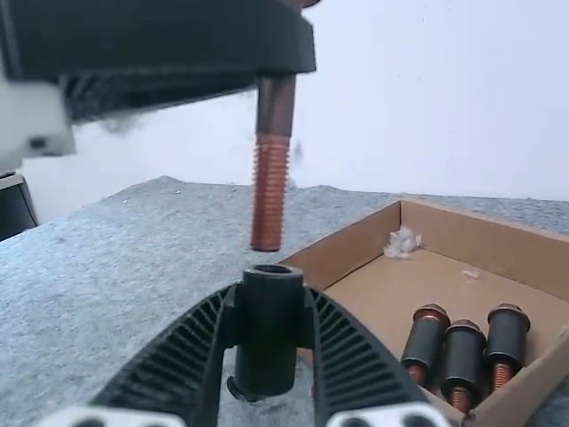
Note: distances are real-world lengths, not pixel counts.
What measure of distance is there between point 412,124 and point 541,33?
137mm

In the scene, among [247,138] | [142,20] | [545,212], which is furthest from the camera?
[247,138]

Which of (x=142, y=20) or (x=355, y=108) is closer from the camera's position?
(x=142, y=20)

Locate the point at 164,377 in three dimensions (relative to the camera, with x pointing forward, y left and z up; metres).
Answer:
(0.085, 0.027, -0.035)

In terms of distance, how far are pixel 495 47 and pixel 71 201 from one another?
94.9 cm

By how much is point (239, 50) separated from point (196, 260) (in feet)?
1.106

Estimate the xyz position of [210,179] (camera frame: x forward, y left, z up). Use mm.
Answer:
(653, 136, 57)

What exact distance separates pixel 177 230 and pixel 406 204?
0.924 ft

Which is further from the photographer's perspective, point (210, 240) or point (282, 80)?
point (210, 240)

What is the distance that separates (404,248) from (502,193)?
0.157m

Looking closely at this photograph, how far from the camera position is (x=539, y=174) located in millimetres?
383

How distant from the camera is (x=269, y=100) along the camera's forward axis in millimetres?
100

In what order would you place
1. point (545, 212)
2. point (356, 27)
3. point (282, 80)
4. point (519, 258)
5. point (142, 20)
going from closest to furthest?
1. point (142, 20)
2. point (282, 80)
3. point (519, 258)
4. point (545, 212)
5. point (356, 27)

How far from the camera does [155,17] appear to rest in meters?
0.066

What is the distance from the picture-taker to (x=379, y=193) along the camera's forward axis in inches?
18.85

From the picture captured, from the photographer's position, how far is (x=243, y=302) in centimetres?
12.2

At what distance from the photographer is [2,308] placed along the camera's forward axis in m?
0.374

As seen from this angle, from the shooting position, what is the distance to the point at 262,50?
84mm

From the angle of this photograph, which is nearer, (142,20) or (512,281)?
(142,20)

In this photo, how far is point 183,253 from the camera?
0.416 metres

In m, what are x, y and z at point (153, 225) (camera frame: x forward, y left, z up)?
(0.516, 0.181, -0.015)

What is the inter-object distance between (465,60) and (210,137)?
1.229 ft

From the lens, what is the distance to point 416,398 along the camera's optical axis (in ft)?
0.264
